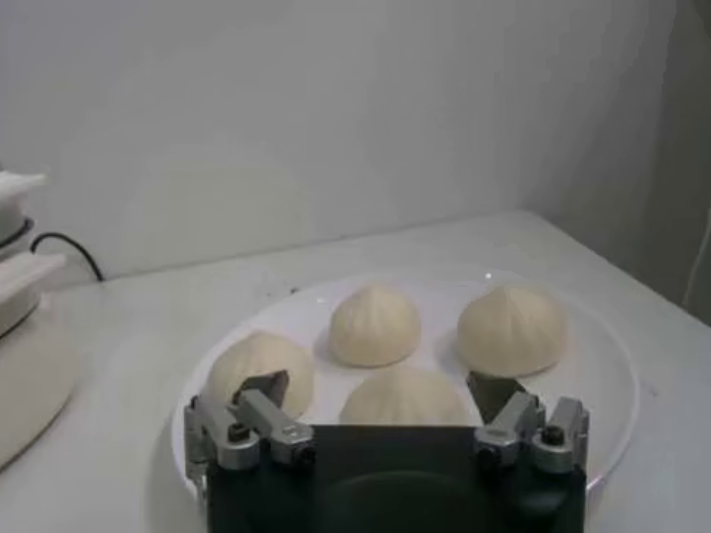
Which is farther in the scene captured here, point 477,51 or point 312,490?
point 477,51

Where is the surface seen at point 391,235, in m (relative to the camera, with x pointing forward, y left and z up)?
(0.682, -0.051, 0.044)

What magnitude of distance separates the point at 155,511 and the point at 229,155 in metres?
0.466

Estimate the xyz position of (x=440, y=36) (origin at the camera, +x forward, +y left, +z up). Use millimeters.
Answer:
(614, -109, 293)

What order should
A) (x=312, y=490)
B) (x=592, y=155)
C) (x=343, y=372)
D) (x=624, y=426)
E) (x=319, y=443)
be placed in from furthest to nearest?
(x=592, y=155)
(x=343, y=372)
(x=624, y=426)
(x=319, y=443)
(x=312, y=490)

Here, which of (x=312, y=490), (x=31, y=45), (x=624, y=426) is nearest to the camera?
(x=312, y=490)

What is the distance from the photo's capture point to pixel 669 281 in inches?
30.92

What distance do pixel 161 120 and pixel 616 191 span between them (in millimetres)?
655

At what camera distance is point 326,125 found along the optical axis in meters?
0.643

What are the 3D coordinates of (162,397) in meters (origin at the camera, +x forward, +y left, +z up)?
(0.409, 0.165, -0.112)

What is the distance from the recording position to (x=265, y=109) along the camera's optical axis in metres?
0.630

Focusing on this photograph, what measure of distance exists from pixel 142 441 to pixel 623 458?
12.91 inches

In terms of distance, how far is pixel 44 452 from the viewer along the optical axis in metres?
0.364

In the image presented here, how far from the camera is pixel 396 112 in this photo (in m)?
0.645

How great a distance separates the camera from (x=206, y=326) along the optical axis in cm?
51.6

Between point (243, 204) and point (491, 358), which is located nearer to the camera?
point (491, 358)

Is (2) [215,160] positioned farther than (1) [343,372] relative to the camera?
Yes

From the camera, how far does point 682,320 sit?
388 millimetres

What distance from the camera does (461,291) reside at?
47.8cm

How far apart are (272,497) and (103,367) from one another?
41.2 centimetres

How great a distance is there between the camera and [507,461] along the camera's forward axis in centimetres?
14.4

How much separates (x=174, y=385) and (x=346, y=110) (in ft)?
1.338

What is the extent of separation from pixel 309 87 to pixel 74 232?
38.5 cm
